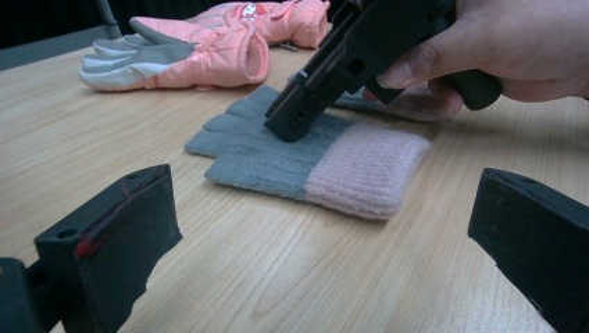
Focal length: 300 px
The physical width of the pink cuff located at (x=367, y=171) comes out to 52 millimeters.
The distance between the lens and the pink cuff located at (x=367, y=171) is 170 millimeters.
